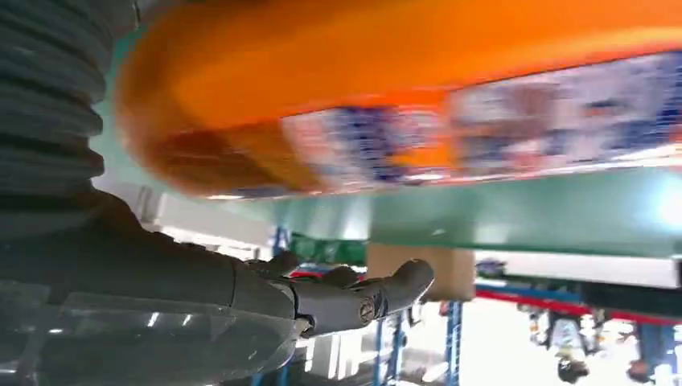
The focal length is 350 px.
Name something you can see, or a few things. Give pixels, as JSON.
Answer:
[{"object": "bottle", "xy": [417, 89]}]

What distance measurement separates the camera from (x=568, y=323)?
2967 mm

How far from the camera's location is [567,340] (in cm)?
296.3

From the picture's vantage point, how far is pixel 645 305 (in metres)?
0.687

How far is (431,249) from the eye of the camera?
0.751 m

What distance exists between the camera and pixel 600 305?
726 mm
